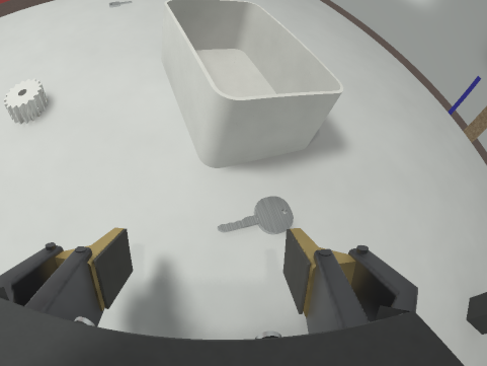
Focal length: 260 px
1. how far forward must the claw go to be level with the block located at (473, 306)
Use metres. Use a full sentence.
Along the gripper's pointing direction, the block located at (473, 306) lies ahead of the fingertips by 0.020m.
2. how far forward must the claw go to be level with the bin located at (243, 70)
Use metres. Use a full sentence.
Along the gripper's pointing direction, the bin located at (243, 70) lies ahead of the fingertips by 0.175m.
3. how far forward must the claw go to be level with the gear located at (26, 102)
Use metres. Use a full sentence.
Along the gripper's pointing direction, the gear located at (26, 102) lies ahead of the fingertips by 0.066m.
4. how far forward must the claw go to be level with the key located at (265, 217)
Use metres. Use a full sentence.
Along the gripper's pointing direction, the key located at (265, 217) lies ahead of the fingertips by 0.059m.
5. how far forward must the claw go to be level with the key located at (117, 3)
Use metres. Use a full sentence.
Along the gripper's pointing direction, the key located at (117, 3) lies ahead of the fingertips by 0.261m.
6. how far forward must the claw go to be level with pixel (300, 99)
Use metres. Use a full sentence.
Along the gripper's pointing direction, pixel (300, 99) lies ahead of the fingertips by 0.055m.
